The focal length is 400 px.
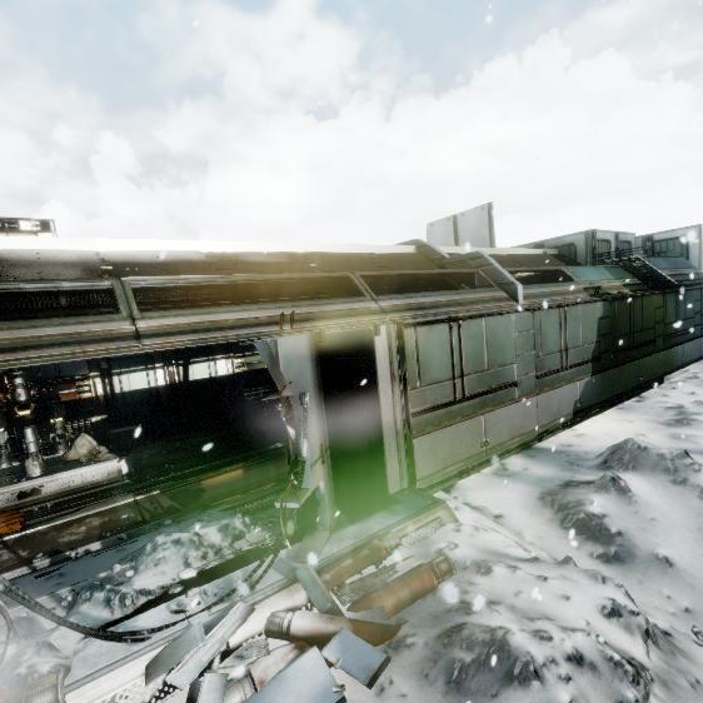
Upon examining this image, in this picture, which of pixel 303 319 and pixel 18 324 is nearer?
pixel 18 324

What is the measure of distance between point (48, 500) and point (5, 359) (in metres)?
6.66

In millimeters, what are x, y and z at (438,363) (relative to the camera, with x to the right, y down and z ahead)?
(1429, 207, 6653)

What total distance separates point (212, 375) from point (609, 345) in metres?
11.4

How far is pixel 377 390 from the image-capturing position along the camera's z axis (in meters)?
6.08

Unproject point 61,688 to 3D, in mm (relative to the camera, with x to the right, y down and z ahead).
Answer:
(-2344, 2727, 3071)

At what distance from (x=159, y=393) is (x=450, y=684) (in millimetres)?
10964

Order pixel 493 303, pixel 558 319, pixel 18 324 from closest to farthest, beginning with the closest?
pixel 18 324 → pixel 493 303 → pixel 558 319

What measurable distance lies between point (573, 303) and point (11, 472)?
13.8 meters

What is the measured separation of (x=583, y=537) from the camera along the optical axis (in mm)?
5422

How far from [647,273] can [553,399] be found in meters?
7.13

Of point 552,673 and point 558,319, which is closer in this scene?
point 552,673

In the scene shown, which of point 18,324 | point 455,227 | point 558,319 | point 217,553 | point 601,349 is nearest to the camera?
point 18,324

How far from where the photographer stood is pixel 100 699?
321cm

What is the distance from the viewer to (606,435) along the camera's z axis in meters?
8.63

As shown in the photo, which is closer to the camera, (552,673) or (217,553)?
(552,673)

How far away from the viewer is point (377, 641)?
3510 millimetres

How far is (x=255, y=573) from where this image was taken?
14.9 feet

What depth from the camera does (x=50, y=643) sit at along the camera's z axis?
3.47 metres

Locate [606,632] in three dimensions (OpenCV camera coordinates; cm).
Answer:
(222, 245, 344)

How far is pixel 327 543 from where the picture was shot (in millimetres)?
5054

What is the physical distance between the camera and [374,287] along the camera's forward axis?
12.0 m

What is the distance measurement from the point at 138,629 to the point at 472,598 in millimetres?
3336
